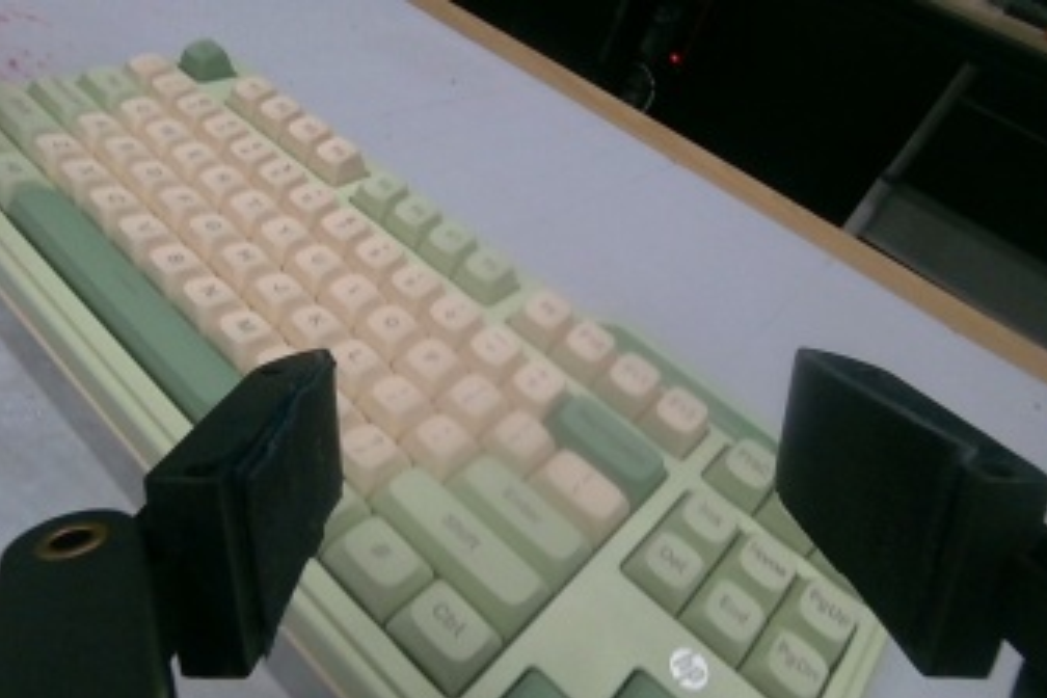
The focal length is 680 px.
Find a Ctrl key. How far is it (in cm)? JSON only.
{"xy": [450, 643], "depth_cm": 15.3}
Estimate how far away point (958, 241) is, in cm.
143.4
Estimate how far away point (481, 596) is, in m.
0.164
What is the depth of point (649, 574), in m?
0.180
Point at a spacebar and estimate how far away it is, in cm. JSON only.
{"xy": [179, 359], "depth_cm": 19.0}
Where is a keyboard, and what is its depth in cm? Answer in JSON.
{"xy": [568, 590], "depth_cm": 17.5}
